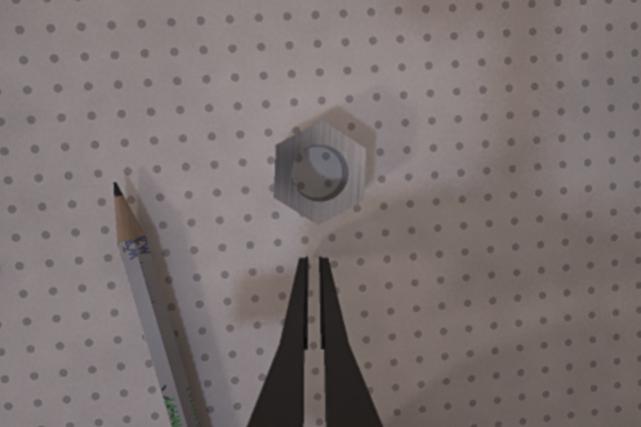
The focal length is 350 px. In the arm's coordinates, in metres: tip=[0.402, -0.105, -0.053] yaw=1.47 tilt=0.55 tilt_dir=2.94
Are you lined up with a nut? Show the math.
Nut: at (352, 173)
Where the gripper would land: (312, 258)
Offset right in the picture ≈ 0.011 m
Offset up in the picture ≈ 0.027 m
Picture right, in the arm's axes = (cos(yaw), sin(yaw)) = (cos(1.47), sin(1.47)) = (0.101, 0.995)
Picture up, in the arm's axes = (-sin(yaw), cos(yaw)) = (-0.995, 0.101)
Move = offset right · picture right + offset up · picture up = 0.011 · (0.101, 0.995) + 0.027 · (-0.995, 0.101) = (-0.026, 0.014) m
Goal = tip + move = (0.402, -0.105) + (-0.026, 0.014) = (0.376, -0.091) m
Distance to move = √((-0.026)² + 0.014²) = 0.030 m
Lined up (within 0.02 m)? 0.030 ≥ 0.02, so no
